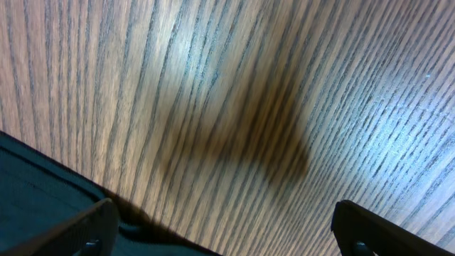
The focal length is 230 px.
Measured from the fingertips, the black fabric at column 46, row 193 is 5.0 inches away.
